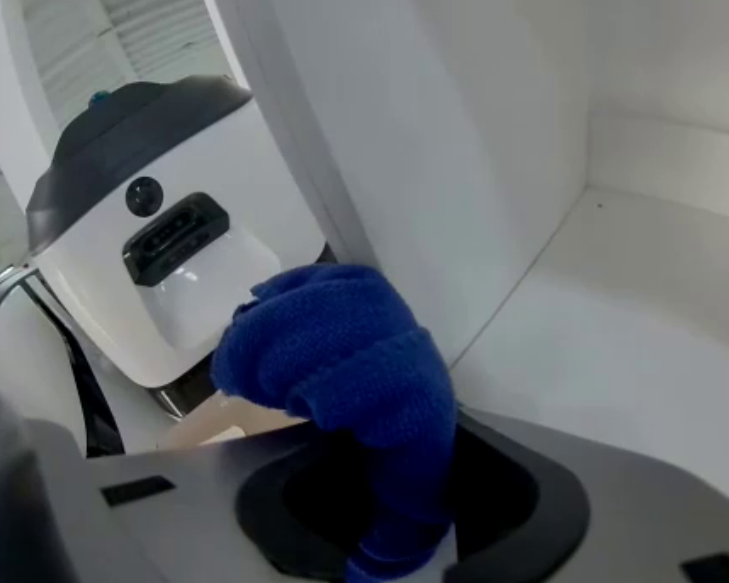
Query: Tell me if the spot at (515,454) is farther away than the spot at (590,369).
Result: no
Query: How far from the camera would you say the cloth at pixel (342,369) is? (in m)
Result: The cloth at pixel (342,369) sits about 0.073 meters away.
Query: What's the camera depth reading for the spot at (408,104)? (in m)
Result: The camera is 0.065 meters from the spot at (408,104).
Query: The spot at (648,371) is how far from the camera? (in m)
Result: About 0.068 meters.
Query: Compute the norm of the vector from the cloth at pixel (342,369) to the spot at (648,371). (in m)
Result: It comes to 0.129 meters.
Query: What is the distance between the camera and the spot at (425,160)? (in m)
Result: The depth is 0.075 meters.
